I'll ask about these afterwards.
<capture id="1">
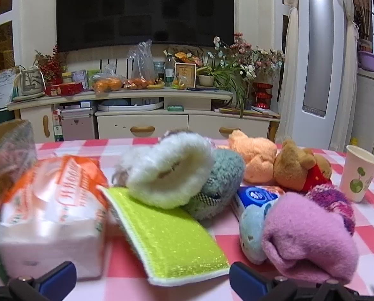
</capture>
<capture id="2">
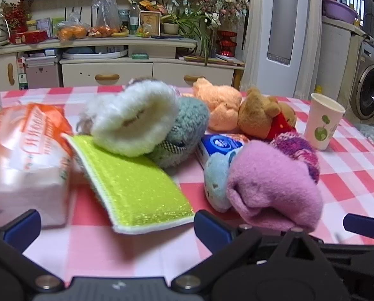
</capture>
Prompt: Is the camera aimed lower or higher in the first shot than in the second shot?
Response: Higher

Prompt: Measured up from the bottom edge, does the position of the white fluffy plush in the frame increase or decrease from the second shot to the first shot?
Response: Decrease

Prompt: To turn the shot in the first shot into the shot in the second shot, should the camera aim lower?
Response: Yes

